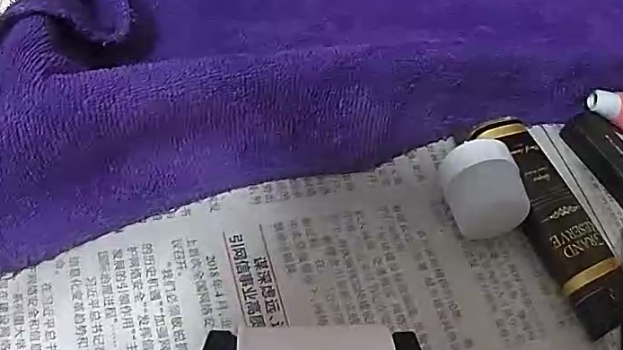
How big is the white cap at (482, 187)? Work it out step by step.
Actual span ≈ 2.9 cm
Opposite edges: (468, 142), (498, 237)
Span in pixels = sqrt((498 - 468)^2 + (237 - 142)^2) = 100 px
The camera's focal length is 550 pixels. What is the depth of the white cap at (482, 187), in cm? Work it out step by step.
Distance = focal length * actual span / span in pixels = 550 * 2.9 / 100 = 15.9 cm
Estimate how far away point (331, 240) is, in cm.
15.0
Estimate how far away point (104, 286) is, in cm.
13.1
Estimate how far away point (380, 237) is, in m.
0.153
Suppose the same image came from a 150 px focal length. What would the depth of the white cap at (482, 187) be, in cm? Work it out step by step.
Distance = focal length * actual span / span in pixels = 150 * 2.9 / 100 = 4.3 cm
